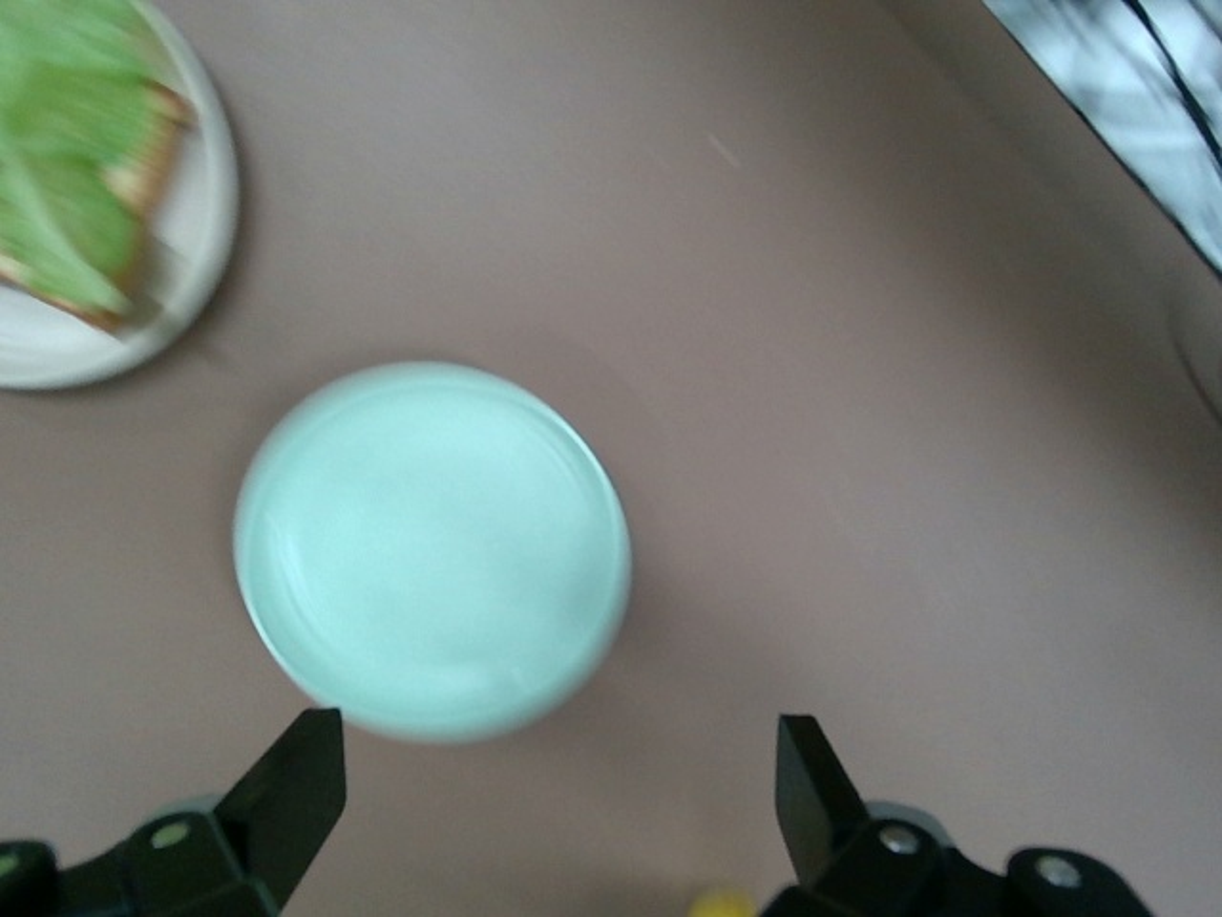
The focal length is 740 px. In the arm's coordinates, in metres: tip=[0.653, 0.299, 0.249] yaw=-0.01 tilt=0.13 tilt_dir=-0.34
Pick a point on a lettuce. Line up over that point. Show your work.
Lettuce: at (67, 182)
Where the gripper would land: (534, 499)
Error right in the image ≈ -0.203 m
Error up in the image ≈ 0.159 m
Image right, in the arm's axes = (cos(yaw), sin(yaw)) = (cos(-0.01), sin(-0.01)) = (1.000, -0.010)
Image up, in the arm's axes = (-sin(yaw), cos(yaw)) = (0.010, 1.000)
Move = error right * image right + error up * image up = -0.203 * (1.000, -0.010) + 0.159 * (0.010, 1.000) = (-0.201, 0.161) m
Goal = tip + move = (0.653, 0.299) + (-0.201, 0.161) = (0.452, 0.460) m
Distance to move = sqrt((-0.201)^2 + 0.161^2) = 0.258 m
Already lined up (within 0.02 m)? 0.258 >= 0.02, so no
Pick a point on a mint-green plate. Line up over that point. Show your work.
Mint-green plate: at (430, 545)
Where the gripper would land: (534, 499)
Error right in the image ≈ -0.059 m
Error up in the image ≈ -0.025 m
Image right, in the arm's axes = (cos(yaw), sin(yaw)) = (cos(-0.01), sin(-0.01)) = (1.000, -0.010)
Image up, in the arm's axes = (-sin(yaw), cos(yaw)) = (0.010, 1.000)
Move = error right * image right + error up * image up = -0.059 * (1.000, -0.010) + (-0.025) * (0.010, 1.000) = (-0.059, -0.024) m
Goal = tip + move = (0.653, 0.299) + (-0.059, -0.024) = (0.594, 0.275) m
Distance to move = sqrt((-0.059)^2 + (-0.024)^2) = 0.064 m
Already lined up (within 0.02 m)? 0.064 >= 0.02, so no
